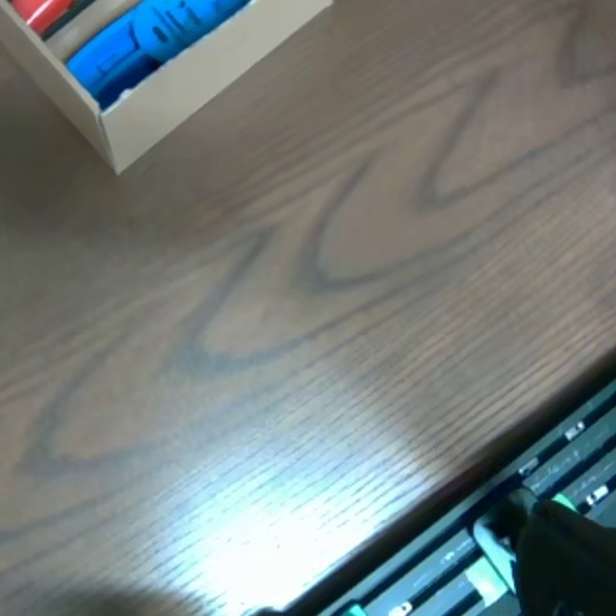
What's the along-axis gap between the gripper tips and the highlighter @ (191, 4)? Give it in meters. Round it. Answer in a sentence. Measured along the approach axis, the fingertips are short of the highlighter @ (191, 4) by 0.37 meters.
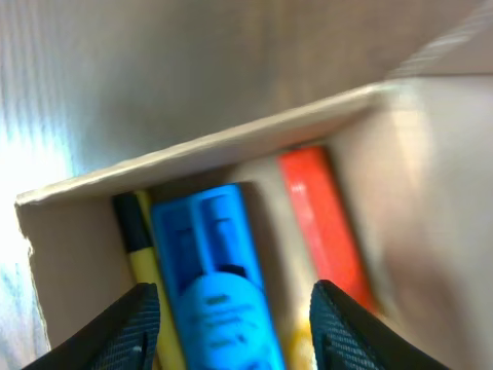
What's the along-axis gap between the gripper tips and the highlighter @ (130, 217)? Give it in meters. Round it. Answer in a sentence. Measured along the approach axis, the fingertips are short of the highlighter @ (130, 217) by 0.09 meters.
